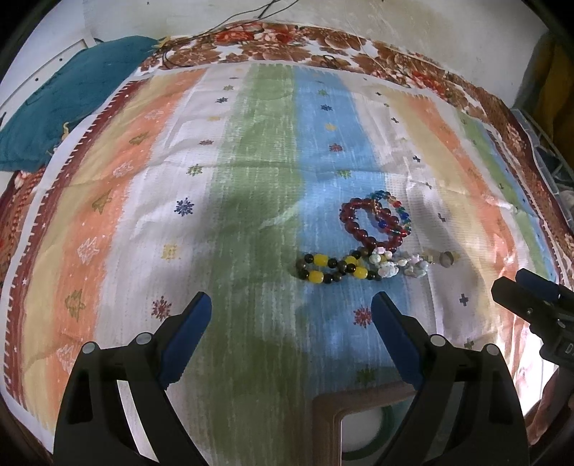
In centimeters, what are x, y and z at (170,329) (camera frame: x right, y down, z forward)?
(-4.9, 3.8, 7.5)

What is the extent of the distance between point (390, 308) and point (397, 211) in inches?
7.70

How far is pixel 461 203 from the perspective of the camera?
10.99 inches

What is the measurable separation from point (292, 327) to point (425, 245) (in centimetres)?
18.5

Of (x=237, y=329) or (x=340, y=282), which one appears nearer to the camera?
(x=237, y=329)

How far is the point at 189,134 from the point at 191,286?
23.6 centimetres

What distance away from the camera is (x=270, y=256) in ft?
0.700

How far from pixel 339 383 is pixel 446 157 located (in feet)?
1.396

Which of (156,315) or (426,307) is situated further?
(426,307)

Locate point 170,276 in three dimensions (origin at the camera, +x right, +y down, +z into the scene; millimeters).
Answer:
(-115, 38, 187)

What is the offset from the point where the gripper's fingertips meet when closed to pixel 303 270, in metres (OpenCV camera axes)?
(0.012, -0.002, 0.078)

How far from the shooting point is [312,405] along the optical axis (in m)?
0.147

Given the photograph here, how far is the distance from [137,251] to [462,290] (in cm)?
38.2

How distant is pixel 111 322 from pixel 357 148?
1.272ft

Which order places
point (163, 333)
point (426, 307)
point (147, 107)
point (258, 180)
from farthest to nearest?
point (147, 107) > point (258, 180) > point (426, 307) > point (163, 333)

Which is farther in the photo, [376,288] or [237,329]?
[376,288]

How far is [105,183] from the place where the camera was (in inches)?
9.09

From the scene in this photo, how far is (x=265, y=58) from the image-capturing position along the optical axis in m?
0.465

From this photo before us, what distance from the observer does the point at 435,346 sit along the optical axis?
6.3 cm

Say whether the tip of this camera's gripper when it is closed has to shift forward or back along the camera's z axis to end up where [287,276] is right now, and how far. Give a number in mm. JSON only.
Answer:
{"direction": "forward", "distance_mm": 75}

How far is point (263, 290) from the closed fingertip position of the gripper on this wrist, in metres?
0.070

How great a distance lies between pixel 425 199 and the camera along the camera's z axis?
26.7 centimetres

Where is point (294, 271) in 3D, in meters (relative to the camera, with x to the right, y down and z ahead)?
(0.004, 0.033, 0.209)

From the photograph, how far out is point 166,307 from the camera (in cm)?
17.2

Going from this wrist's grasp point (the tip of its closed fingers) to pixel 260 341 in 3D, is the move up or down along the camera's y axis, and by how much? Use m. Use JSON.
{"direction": "down", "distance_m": 0.054}

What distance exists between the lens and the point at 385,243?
0.232 metres

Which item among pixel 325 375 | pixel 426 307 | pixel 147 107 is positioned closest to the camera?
pixel 325 375
